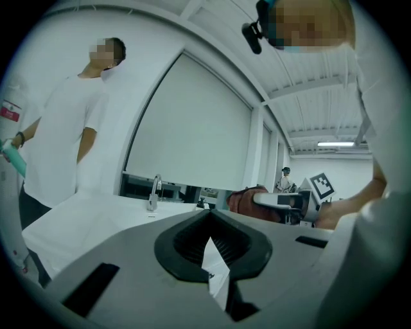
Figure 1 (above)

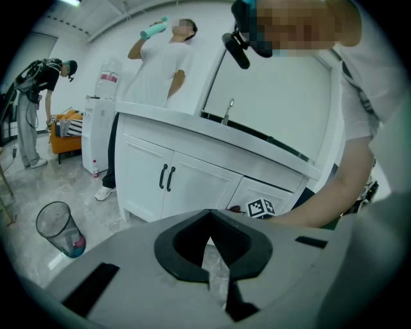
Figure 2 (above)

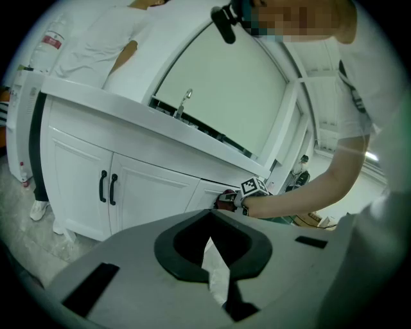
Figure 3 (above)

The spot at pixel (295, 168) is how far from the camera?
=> 206.6 centimetres.
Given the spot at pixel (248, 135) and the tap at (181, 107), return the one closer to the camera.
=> The tap at (181, 107).
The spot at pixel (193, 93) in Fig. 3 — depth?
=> 76.0 centimetres.
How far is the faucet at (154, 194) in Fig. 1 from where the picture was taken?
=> 49.9 centimetres.
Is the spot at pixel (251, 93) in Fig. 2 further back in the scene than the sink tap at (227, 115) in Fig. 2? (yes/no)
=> Yes.
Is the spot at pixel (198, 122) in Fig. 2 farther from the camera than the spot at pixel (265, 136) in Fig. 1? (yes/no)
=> No.
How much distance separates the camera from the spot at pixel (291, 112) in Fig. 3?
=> 121.0 centimetres.
